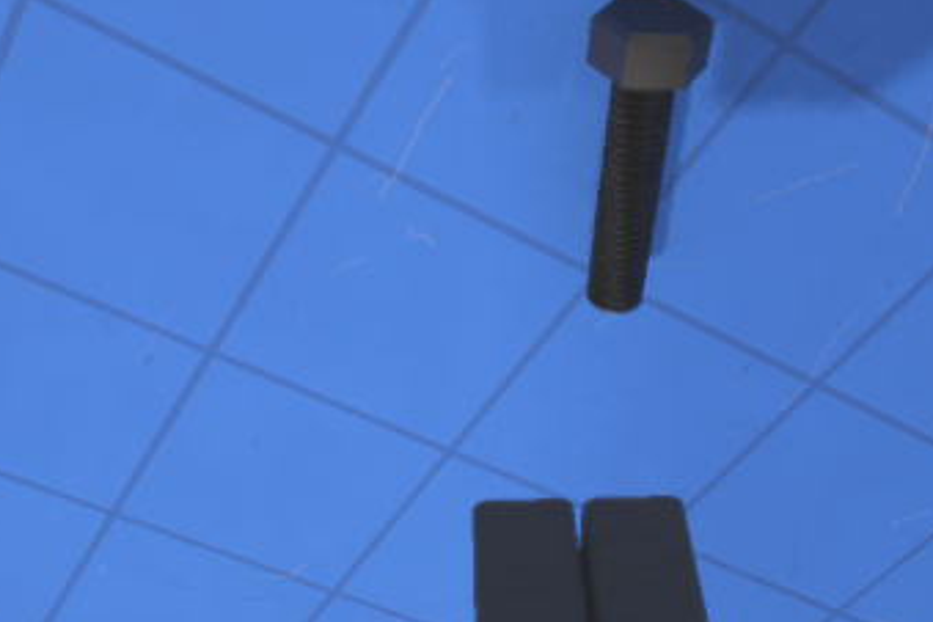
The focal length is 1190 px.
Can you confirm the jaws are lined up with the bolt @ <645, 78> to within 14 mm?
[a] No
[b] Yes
[a] No
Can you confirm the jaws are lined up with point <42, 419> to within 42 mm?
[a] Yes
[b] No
[b] No
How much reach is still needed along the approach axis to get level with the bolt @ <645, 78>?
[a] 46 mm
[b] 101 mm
[a] 46 mm
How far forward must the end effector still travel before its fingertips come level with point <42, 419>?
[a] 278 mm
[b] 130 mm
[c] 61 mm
[c] 61 mm
